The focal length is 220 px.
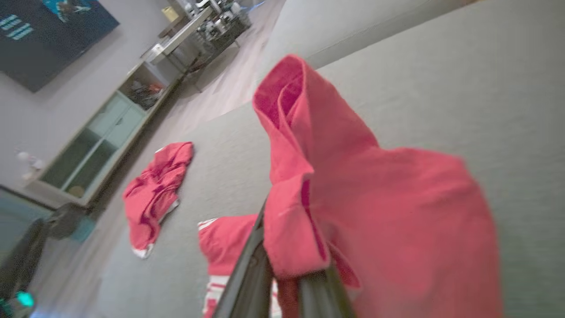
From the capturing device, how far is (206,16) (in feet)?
6.44

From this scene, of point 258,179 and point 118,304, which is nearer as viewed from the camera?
point 258,179

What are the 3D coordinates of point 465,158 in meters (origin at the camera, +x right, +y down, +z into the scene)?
(0.153, -0.016, 0.179)

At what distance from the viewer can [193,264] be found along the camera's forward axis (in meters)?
0.30

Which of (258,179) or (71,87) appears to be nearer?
(258,179)

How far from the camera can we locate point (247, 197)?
303mm

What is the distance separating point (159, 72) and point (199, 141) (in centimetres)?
236.9

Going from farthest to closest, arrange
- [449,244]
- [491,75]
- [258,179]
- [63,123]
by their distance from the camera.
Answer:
[63,123] > [258,179] > [491,75] > [449,244]

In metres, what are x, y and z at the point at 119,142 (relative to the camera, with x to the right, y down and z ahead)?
(-1.472, -0.312, 1.946)

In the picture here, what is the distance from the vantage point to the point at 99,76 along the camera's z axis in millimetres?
2166

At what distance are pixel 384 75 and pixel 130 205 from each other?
1.590 feet

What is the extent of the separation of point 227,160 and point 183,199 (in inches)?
4.40

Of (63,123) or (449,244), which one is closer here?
(449,244)

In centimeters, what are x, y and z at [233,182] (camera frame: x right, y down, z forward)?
(-7.6, 0.8, 34.0)

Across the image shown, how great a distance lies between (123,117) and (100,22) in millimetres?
1108

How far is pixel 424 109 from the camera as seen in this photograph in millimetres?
223

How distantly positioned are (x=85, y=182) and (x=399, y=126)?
7.596 feet

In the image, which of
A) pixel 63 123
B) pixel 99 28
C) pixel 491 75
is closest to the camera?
pixel 491 75

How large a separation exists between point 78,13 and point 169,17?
3.086 ft

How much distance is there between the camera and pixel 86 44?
6.596 ft

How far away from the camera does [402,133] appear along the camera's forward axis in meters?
0.22

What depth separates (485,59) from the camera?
0.22 meters

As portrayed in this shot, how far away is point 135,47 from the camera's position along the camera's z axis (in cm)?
250.5
